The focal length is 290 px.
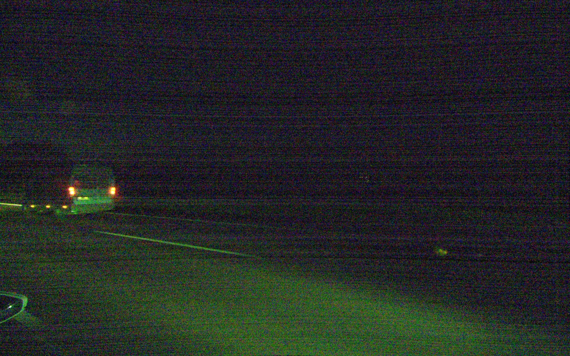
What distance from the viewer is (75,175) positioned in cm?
1304

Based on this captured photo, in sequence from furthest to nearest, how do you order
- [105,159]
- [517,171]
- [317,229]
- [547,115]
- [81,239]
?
[517,171], [547,115], [105,159], [317,229], [81,239]

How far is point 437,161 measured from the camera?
2261cm

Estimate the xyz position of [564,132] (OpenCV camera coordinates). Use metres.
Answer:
(18.86, -3.34, 19.71)

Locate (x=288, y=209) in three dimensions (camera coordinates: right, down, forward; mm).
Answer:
(153, 1214, 14415)

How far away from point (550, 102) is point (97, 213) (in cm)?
3119

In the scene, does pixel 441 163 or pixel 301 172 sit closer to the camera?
pixel 441 163

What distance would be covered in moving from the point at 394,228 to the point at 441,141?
1507 centimetres

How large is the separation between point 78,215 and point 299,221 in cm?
993

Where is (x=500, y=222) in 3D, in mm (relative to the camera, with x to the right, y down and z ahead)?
(7661, 1350, 10393)

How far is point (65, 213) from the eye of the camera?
1625 cm

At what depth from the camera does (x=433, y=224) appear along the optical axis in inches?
435

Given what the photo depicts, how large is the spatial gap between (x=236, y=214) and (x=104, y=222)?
588 centimetres

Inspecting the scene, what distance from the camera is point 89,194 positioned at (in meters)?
12.7

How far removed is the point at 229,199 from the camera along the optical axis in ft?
55.7

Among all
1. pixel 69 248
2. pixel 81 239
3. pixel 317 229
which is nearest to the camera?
pixel 69 248

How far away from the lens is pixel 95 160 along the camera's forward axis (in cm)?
1359

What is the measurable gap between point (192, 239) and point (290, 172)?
33.6 m

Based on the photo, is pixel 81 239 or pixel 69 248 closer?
pixel 69 248

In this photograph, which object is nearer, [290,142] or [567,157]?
[567,157]

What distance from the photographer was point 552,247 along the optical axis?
7.23 meters

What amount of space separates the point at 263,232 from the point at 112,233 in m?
4.84

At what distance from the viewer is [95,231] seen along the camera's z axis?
9.78 meters
